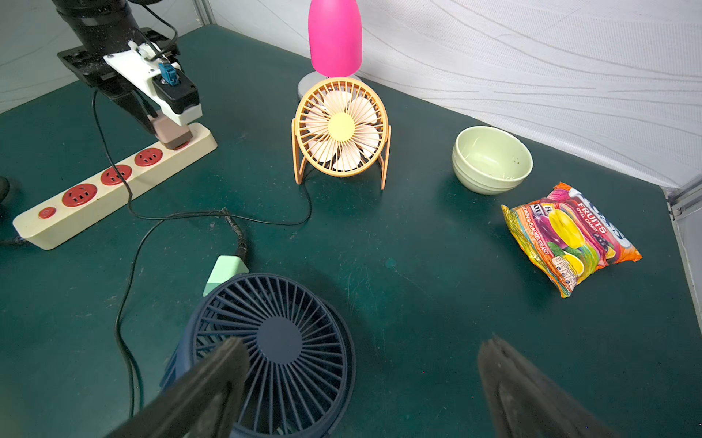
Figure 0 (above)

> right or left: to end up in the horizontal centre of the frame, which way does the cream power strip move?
Right.
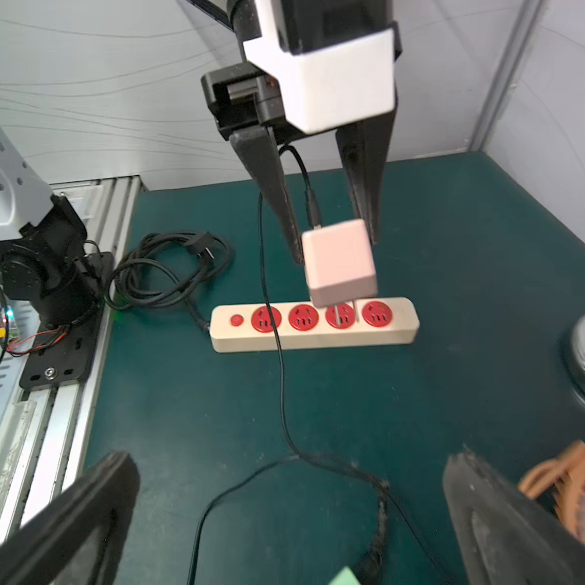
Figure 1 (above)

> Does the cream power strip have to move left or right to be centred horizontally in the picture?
Left.
